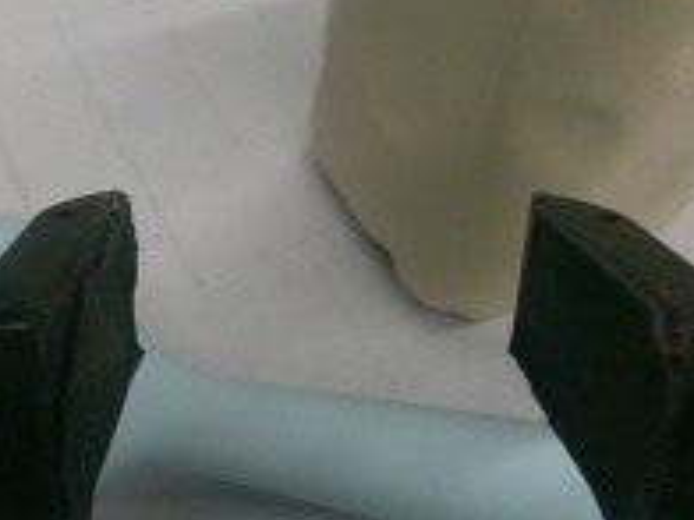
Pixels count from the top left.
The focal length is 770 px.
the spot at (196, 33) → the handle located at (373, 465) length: 155 mm
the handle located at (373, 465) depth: 147 mm
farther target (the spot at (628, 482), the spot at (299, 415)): the spot at (299, 415)
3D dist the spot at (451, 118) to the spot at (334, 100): 45 mm
